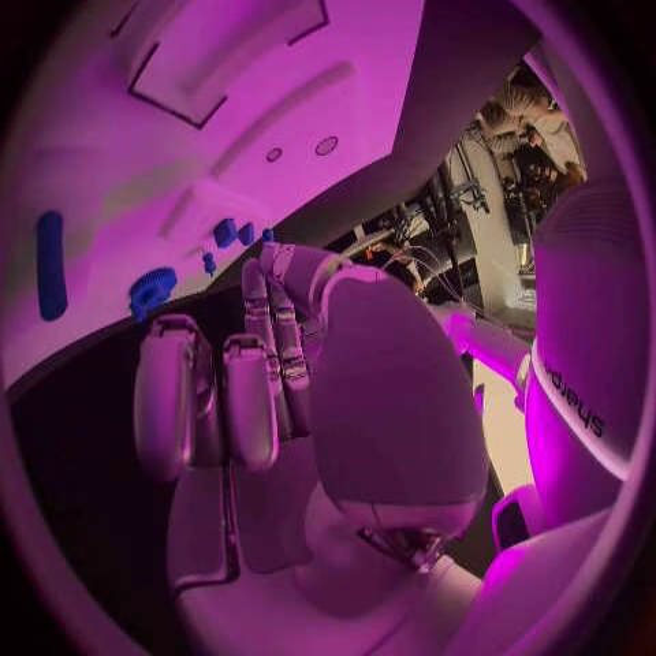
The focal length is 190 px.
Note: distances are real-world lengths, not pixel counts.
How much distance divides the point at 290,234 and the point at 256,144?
248 mm

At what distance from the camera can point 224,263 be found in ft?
0.90

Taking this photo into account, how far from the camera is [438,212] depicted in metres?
0.49

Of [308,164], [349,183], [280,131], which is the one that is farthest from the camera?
[349,183]

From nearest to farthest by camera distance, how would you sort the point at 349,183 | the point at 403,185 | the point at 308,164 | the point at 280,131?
the point at 280,131, the point at 308,164, the point at 349,183, the point at 403,185

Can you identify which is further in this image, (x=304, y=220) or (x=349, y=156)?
(x=304, y=220)

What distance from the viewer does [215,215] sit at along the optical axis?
0.473 ft

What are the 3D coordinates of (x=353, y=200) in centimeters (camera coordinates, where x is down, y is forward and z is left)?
(-20.4, 33.5, -6.1)

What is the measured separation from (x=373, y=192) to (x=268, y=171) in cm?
28.8

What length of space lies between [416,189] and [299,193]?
1.465ft

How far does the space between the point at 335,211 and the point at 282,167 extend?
0.781ft

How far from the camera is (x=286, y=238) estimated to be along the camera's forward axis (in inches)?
13.85

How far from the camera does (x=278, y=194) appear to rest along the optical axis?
18.1 cm

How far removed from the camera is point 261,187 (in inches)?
6.00

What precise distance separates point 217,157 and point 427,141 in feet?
0.94

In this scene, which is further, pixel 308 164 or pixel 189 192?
pixel 308 164

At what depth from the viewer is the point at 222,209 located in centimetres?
14.5

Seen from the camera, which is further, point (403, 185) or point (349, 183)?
point (403, 185)

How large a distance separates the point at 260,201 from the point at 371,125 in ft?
0.42

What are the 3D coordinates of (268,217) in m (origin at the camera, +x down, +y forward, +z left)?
(-0.116, 0.223, 0.072)

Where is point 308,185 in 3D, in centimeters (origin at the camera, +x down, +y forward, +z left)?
(-13.6, 19.6, 1.8)

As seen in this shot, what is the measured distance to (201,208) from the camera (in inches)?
4.91

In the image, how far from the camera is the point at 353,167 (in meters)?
0.20
